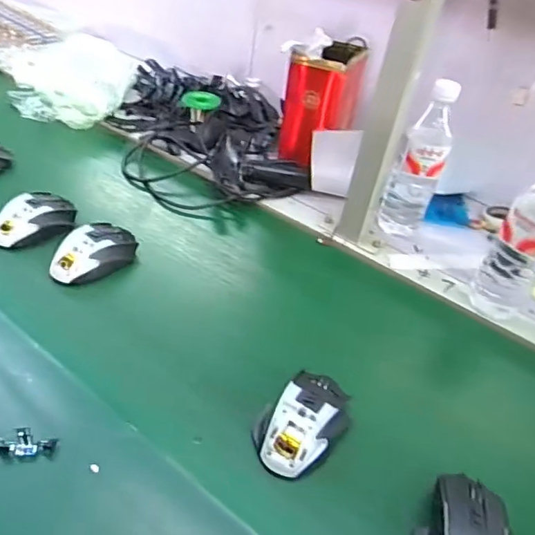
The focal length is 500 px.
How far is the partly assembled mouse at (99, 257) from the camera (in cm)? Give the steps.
Edge pixels: (48, 275), (135, 237)
Physical size ~ 12.3 cm
Size in pixels = sqrt((135 - 48)**2 + (275 - 237)**2) = 95 px
Depth = focal length * physical size / size in pixels = 500 * 12.3 / 95 = 64.7 cm
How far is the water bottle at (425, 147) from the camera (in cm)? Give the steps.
Edge pixels: (452, 79), (394, 234)
Physical size ~ 23.5 cm
Size in pixels = sqrt((452 - 394)**2 + (234 - 79)**2) = 165 px
Depth = focal length * physical size / size in pixels = 500 * 23.5 / 165 = 71.2 cm
